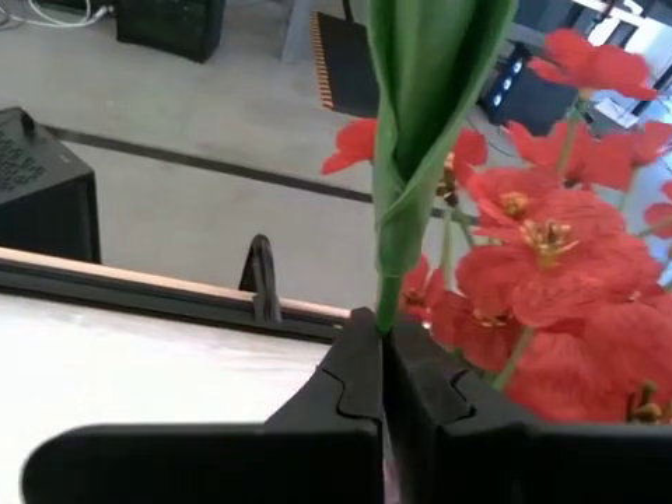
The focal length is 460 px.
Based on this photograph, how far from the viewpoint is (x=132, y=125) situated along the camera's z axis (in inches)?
75.30

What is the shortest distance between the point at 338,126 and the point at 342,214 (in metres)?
0.715

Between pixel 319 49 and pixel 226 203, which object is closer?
pixel 226 203

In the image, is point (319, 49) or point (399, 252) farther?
point (319, 49)

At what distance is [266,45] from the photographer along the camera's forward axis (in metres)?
2.816

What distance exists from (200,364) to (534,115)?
127.62 inches

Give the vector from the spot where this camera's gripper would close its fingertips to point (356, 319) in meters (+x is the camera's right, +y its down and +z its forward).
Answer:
(-0.006, -0.004, -0.013)

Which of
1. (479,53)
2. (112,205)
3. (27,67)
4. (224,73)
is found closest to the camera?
(479,53)

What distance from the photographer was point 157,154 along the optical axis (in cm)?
182.9

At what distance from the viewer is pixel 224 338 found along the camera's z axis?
394 millimetres

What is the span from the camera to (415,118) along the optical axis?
8.3cm

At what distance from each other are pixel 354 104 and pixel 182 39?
999 millimetres

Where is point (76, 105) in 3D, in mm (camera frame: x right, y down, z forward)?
(-1100, -620, 1896)

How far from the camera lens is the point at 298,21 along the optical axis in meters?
2.724

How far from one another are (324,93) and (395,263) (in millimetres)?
2715

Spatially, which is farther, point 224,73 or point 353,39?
point 353,39

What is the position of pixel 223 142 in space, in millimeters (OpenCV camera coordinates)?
(-506, -493, 2022)

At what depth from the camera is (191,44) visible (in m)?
2.386

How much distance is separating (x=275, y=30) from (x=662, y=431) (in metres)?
3.348

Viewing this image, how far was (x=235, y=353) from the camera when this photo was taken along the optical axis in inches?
15.23

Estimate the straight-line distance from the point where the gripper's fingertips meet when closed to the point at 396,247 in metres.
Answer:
0.026

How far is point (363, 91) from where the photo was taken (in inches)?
110.83

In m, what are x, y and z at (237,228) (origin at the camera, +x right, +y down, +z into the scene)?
(-0.369, -0.086, 1.686)

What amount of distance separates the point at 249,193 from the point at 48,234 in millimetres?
1028

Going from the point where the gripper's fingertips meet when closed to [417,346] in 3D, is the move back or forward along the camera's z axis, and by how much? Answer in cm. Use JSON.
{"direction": "back", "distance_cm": 2.7}

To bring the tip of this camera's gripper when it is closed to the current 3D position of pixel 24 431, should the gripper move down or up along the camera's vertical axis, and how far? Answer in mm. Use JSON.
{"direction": "down", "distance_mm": 102}

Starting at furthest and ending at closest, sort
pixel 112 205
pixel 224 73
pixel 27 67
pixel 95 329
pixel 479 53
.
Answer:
pixel 224 73 > pixel 27 67 > pixel 112 205 > pixel 95 329 > pixel 479 53
